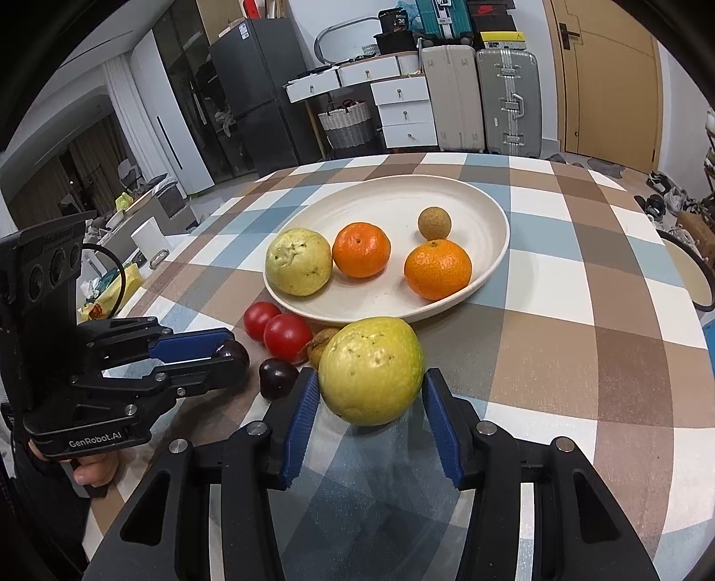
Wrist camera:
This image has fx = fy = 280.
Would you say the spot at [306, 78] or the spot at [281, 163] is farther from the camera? the spot at [281, 163]
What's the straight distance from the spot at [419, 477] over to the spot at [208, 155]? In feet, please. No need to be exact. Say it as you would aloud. ten feet
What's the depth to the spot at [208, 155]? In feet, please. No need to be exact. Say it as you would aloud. seven feet
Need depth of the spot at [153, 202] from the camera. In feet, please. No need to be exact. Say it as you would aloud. three feet
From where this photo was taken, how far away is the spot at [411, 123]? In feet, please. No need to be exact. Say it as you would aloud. five feet
